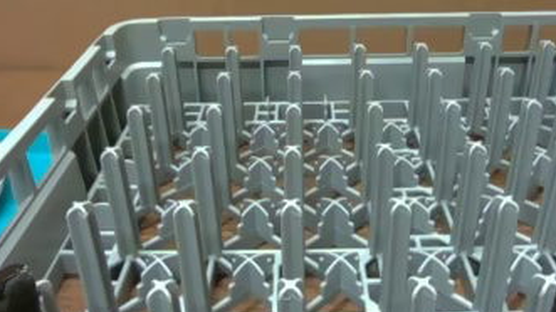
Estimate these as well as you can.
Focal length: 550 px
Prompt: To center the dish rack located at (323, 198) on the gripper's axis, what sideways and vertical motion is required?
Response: Shift 0.6 inches to the right and 5.6 inches down.

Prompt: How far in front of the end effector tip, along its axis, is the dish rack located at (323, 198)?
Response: 9.1 inches along the approach axis.

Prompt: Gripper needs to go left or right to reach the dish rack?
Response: From what I can see, right.

